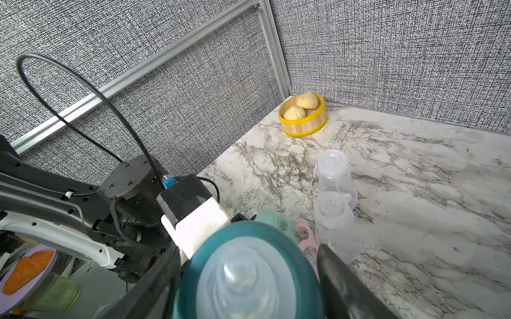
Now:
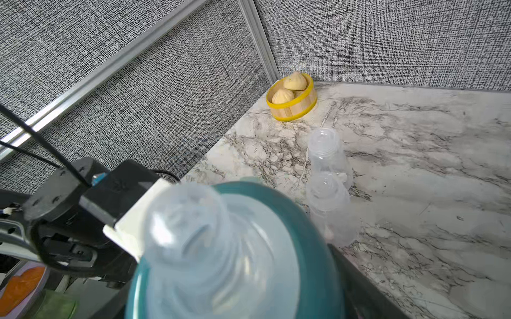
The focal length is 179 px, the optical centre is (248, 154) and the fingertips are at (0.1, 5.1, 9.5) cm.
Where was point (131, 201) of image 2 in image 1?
[189, 209]
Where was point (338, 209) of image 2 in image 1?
[342, 228]
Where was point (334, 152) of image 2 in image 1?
[342, 174]
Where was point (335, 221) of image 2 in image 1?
[338, 240]
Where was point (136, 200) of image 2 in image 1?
[193, 209]
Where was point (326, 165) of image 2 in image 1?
[333, 185]
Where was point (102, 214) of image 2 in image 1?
[169, 214]
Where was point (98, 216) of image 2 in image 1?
[166, 213]
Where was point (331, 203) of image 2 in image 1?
[337, 222]
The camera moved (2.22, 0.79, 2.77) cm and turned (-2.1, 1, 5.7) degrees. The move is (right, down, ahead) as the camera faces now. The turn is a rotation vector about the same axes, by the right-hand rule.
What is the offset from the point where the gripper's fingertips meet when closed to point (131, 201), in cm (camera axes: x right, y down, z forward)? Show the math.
In image 1: (189, 209)
Lens distortion: small
With the camera's turn undone = (189, 209) rotated by (2.1, -1, -5.7) degrees = (192, 208)
Shift in x = 192 − 131 = 61 px
Pixels from centre = 192 − 248 = -56 px
Depth = (focal length × move right − pixels from centre × move ahead) ÷ shift = (179 × 2.22 − (-56) × 2.77) ÷ 61 = (397.38 − (-155.12)) ÷ 61 = 552.5 ÷ 61 = 9.1 cm
Right of the camera ≈ -5.9 cm
Down from the camera ≈ 2.2 cm
From the fingertips = (right, down, depth) − fingertips = (-5.9, 2.2, 9.1) − (0.1, 5.1, 9.5) = (-6.0, -2.9, -0.4) cm
Between the fingers? no
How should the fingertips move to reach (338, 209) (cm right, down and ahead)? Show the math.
In image 1: (342, 228)
Lens distortion: small
With the camera's turn undone = (342, 228) rotated by (2.1, -1, -5.7) degrees = (343, 211)
Shift in x = 343 − 338 = 5 px, too small to triangulate
Estimated depth ≈ 24.0 cm
Right of the camera ≈ 12.0 cm
Down from the camera ≈ 6.8 cm
From the fingertips = (right, down, depth) − fingertips = (12.0, 6.8, 24.0) − (0.1, 5.1, 9.5) = (11.9, 1.7, 14.5) cm
Between the fingers? no
